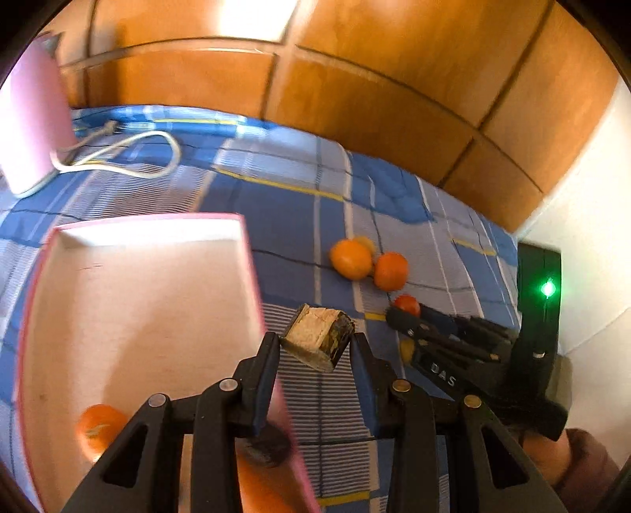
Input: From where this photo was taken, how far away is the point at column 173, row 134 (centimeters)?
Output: I'd say 28.2 cm.
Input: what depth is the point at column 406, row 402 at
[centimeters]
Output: Somewhere near 6.7 cm.
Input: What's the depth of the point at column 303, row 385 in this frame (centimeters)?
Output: Close to 16.0 cm.
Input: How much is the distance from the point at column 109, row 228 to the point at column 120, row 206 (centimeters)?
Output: About 6.2 cm apart.
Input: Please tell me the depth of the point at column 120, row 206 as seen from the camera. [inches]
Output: It's 7.5 in away.
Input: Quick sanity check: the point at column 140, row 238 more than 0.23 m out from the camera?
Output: Nope.
